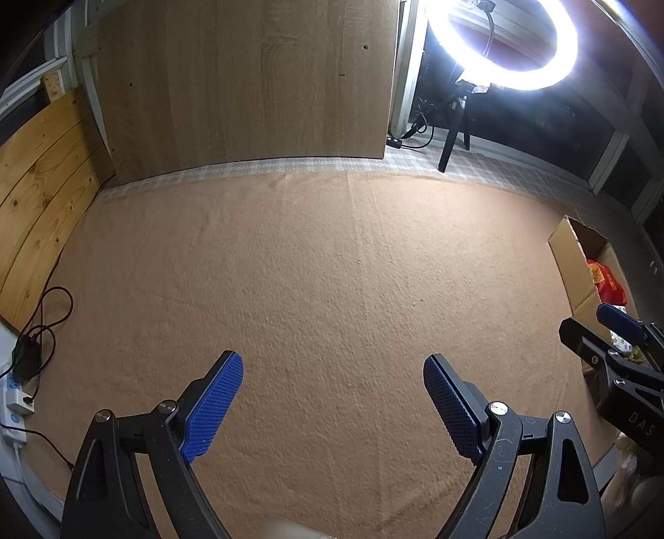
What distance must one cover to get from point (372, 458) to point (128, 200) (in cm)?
57.4

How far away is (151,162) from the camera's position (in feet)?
1.331

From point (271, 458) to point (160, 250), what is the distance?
0.979 feet

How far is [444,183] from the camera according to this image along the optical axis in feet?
1.280

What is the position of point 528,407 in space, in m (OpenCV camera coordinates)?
(0.214, 0.139, 0.186)

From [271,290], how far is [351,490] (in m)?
0.214

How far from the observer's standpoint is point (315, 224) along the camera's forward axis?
31.8cm

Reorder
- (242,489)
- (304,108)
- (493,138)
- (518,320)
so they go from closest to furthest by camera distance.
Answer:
(242,489) → (518,320) → (304,108) → (493,138)

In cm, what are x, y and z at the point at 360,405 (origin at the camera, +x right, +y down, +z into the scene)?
(2.7, 11.3, 20.5)

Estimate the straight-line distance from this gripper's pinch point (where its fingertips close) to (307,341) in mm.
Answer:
111

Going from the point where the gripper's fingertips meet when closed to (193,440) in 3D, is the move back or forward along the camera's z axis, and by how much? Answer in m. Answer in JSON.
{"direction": "back", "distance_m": 0.073}

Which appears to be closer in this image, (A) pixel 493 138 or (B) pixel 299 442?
(B) pixel 299 442

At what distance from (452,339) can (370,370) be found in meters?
0.090

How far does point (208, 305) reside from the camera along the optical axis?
25.7 centimetres

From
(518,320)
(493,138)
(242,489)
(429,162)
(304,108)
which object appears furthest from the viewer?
(493,138)

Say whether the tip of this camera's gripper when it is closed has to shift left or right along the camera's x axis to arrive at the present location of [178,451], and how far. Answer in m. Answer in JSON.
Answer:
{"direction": "left", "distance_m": 0.041}

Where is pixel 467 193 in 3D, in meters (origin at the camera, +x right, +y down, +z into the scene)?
(0.239, -0.150, 0.382)

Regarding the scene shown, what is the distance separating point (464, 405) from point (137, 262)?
15.49 inches

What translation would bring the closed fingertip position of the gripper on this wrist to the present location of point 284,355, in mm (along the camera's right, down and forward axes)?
(-44, 38, 99)

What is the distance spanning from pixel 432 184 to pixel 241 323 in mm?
358

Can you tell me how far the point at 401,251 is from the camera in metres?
0.294

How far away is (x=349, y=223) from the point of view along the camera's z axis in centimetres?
31.7

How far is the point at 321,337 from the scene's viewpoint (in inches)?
9.36

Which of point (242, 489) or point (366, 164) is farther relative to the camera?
point (366, 164)

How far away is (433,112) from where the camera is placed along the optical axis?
42.6cm

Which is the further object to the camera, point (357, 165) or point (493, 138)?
point (493, 138)

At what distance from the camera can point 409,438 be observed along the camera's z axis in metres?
0.186
